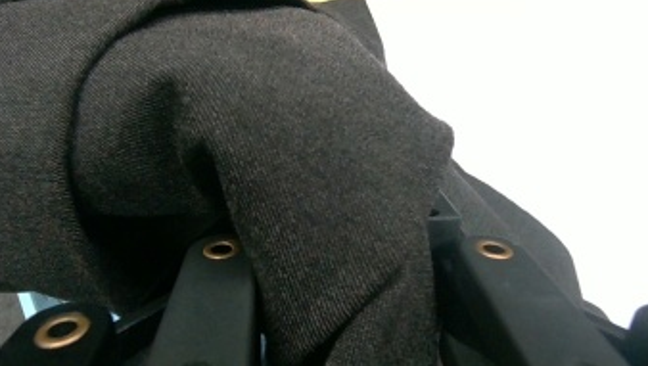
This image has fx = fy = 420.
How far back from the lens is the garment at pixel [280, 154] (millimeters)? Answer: Around 71mm
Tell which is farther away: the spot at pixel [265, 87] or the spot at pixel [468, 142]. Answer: The spot at pixel [468, 142]
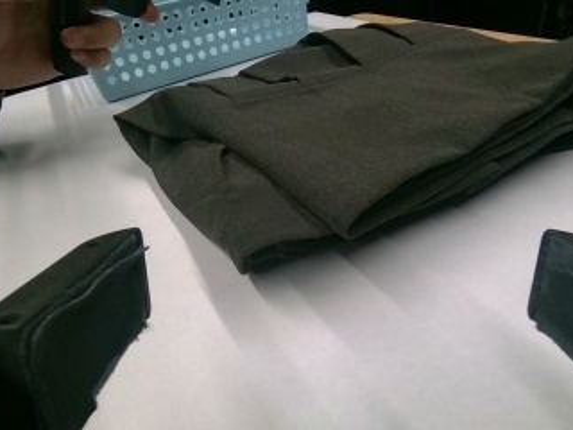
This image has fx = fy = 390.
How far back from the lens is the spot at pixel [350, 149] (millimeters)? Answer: Around 187mm
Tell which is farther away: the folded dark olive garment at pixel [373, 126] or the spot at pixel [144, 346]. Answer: The folded dark olive garment at pixel [373, 126]
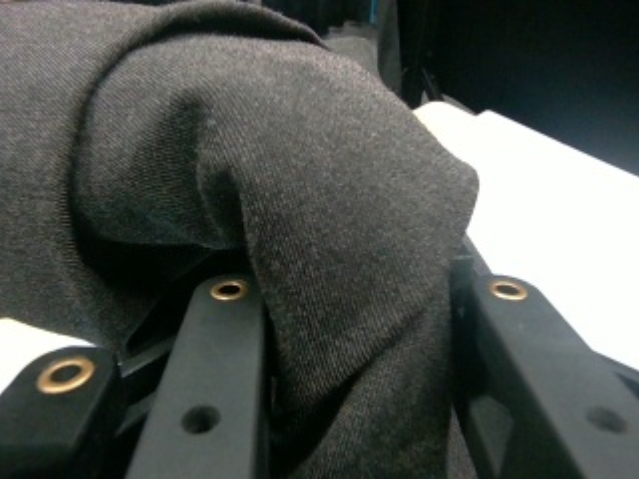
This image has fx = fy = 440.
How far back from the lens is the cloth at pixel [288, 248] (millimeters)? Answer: Around 71mm
